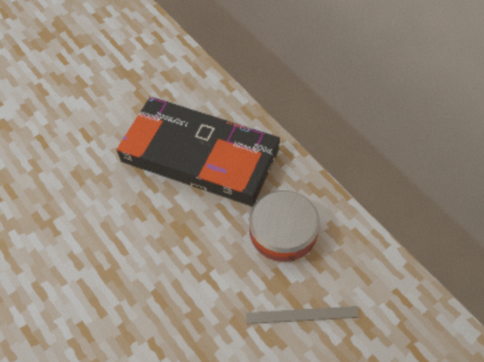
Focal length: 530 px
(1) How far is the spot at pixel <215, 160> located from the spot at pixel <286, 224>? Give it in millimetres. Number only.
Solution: 129
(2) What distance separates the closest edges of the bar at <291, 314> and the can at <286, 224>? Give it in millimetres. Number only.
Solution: 60
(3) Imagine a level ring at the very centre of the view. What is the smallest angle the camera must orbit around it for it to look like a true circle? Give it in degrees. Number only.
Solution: 33
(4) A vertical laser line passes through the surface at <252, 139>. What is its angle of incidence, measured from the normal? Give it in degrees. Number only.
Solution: 0
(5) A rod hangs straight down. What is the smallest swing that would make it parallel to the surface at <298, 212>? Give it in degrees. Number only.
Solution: 90
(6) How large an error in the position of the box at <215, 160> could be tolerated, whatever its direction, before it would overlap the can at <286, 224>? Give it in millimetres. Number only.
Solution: 9
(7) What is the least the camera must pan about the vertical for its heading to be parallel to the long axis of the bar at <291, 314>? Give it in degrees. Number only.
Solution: 90
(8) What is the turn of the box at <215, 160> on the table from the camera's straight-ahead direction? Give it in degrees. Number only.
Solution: 66
